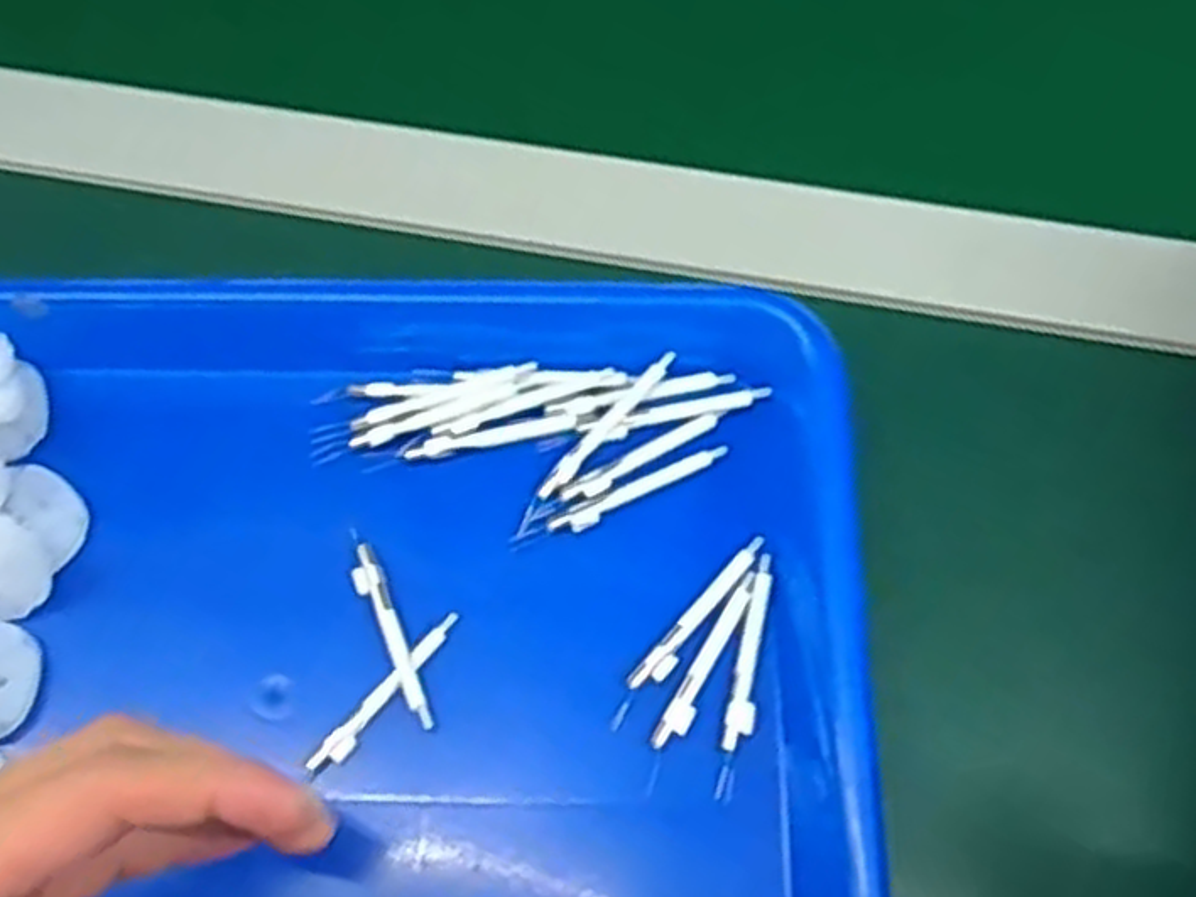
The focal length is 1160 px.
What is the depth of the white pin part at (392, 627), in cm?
34.1
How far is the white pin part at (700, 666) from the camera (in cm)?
33.7
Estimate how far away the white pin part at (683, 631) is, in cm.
34.1
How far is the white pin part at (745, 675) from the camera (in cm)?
33.7
